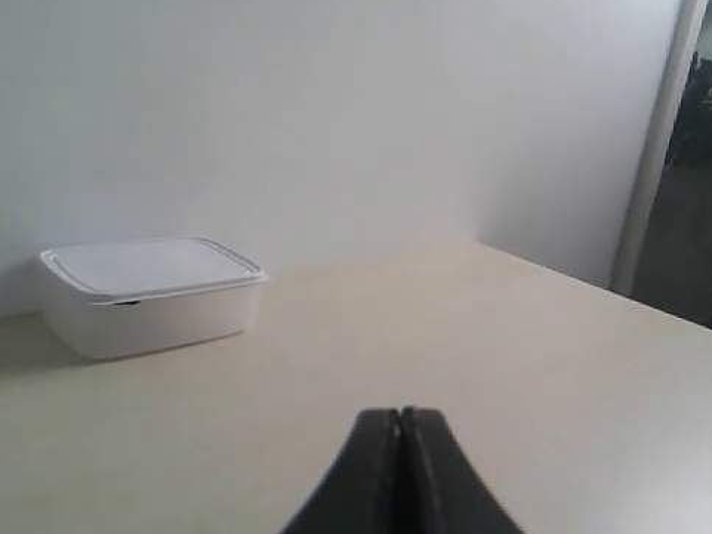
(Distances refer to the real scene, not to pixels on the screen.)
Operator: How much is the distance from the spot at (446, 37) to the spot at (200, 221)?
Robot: 411 millimeters
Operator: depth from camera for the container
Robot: 639 millimeters
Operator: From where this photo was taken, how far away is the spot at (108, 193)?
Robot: 714 millimeters
